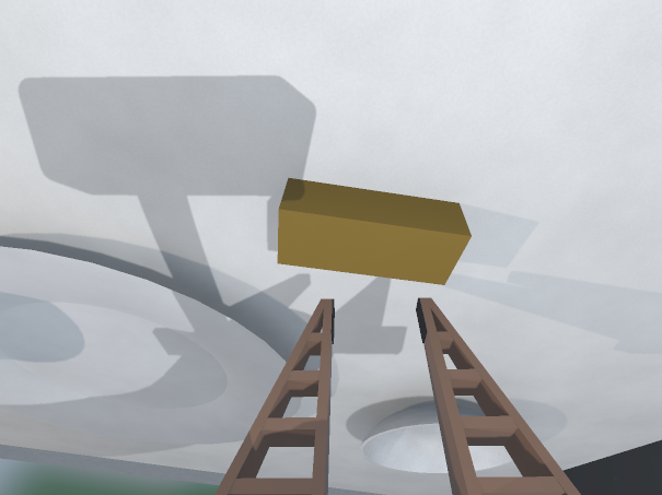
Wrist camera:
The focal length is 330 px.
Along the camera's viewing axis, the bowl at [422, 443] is 29.3 cm out.
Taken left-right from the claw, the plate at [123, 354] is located 15.4 cm left.
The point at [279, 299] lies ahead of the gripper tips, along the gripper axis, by 3.1 cm.
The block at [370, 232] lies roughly 3.1 cm from the fingertips.
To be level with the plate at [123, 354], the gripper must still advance 3.3 cm.
